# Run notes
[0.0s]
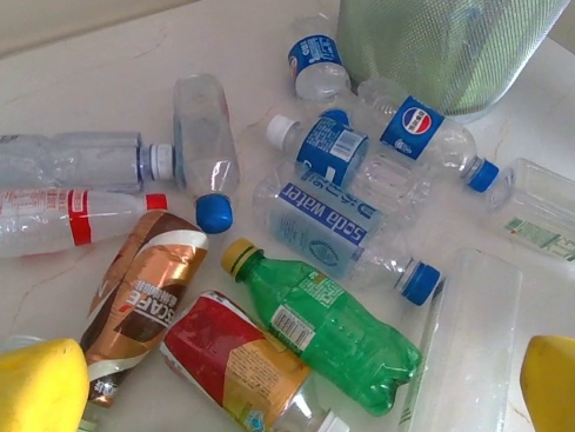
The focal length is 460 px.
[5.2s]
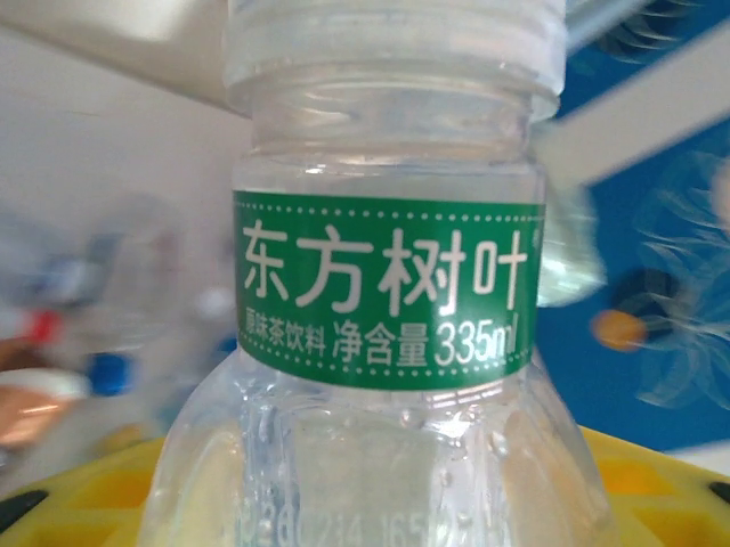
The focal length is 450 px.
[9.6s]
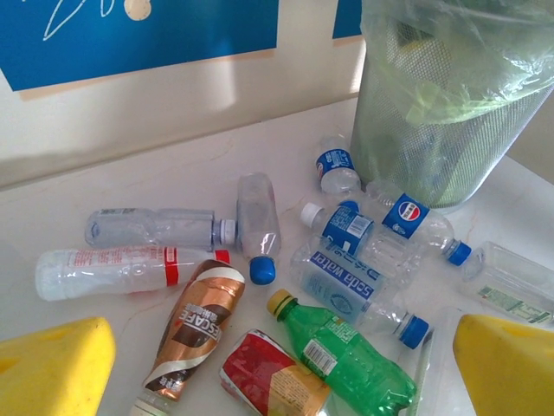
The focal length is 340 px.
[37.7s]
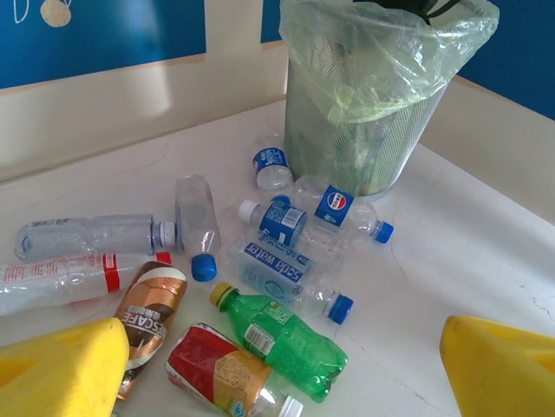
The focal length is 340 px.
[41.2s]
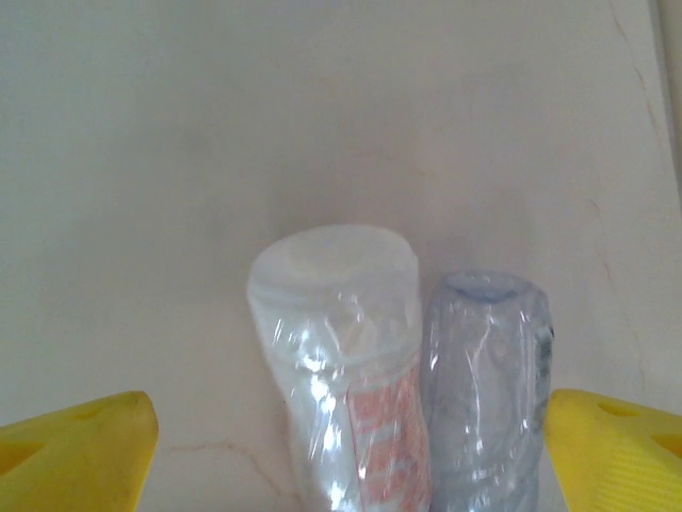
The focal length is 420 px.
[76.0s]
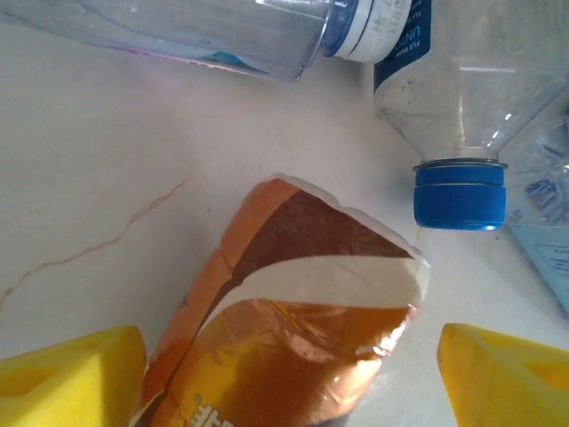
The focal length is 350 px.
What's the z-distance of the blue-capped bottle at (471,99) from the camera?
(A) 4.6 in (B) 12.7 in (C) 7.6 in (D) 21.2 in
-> A
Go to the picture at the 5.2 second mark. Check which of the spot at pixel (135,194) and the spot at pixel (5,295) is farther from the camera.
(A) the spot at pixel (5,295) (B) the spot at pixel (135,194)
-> B
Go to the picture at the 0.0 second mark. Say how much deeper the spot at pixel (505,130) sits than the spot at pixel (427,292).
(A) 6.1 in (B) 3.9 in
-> A
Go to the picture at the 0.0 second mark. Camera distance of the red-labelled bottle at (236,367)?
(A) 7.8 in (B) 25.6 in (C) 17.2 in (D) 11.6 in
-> D
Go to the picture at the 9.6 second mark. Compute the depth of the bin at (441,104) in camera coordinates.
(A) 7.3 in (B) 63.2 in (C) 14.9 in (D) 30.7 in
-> C
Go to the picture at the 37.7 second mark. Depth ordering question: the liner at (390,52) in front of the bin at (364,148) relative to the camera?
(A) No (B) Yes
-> B
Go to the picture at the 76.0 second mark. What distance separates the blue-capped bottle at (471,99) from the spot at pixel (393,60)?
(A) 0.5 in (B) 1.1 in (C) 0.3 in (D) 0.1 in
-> B
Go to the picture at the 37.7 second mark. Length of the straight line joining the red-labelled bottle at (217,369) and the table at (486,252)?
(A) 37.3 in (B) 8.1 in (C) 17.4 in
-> C
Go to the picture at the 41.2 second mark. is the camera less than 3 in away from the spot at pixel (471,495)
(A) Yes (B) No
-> B
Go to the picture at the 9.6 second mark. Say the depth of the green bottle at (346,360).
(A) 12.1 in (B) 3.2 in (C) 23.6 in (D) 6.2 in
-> A
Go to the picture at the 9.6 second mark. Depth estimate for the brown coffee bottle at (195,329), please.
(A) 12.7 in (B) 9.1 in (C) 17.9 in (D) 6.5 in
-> A
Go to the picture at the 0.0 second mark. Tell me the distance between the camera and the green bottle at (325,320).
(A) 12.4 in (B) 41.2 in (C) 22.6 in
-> A
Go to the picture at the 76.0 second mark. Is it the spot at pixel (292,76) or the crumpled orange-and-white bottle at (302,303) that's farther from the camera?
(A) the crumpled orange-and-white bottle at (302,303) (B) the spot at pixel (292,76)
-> B
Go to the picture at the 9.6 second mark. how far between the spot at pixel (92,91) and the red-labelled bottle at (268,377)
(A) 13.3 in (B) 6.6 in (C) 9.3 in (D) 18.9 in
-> D
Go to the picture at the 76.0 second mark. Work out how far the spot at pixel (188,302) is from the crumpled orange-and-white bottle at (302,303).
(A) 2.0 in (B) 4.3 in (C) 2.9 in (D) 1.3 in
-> D
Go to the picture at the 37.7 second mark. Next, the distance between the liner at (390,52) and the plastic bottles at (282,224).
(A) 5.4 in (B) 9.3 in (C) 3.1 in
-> B
